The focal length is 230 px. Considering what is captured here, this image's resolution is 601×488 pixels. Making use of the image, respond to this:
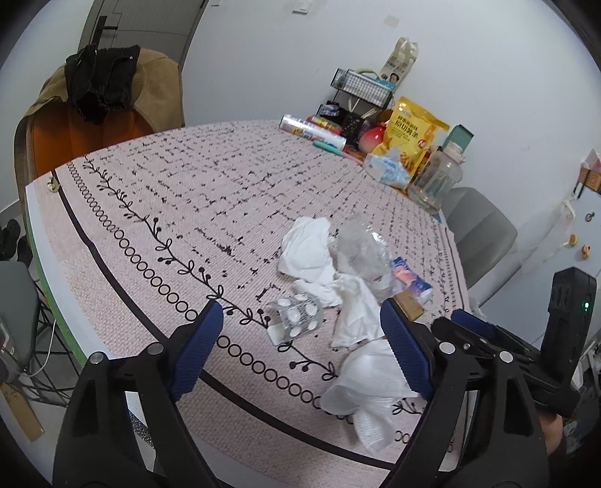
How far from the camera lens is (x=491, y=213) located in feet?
2.442

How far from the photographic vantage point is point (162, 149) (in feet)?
1.040

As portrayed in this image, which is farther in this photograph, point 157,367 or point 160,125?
point 160,125

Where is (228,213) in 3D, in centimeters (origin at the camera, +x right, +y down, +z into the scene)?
(-8.7, -3.4, 26.8)

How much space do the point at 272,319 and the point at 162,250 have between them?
0.122 meters

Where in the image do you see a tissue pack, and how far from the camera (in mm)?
(387, 169), 585 mm

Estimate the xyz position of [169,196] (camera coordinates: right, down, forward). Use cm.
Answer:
(-16.0, -5.5, 24.7)

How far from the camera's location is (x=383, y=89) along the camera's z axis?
76.9cm

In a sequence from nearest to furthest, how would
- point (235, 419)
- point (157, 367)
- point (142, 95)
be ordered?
point (157, 367)
point (235, 419)
point (142, 95)

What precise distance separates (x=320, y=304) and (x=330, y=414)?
95mm

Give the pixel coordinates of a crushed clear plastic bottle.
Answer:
(362, 251)

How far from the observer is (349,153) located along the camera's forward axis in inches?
27.21

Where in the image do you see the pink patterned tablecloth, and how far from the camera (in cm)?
(180, 195), 25.5 cm

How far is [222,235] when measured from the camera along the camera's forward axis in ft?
0.780

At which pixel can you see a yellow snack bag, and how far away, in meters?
(411, 133), 0.689 meters

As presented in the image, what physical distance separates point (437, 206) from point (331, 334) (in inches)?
24.22

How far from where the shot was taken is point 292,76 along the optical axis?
3.341ft

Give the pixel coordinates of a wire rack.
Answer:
(362,85)

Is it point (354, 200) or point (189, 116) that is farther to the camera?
point (189, 116)

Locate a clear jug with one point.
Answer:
[435,178]

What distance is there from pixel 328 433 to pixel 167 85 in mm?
781

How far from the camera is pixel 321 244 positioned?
0.757ft

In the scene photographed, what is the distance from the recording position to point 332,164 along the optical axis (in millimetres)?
558
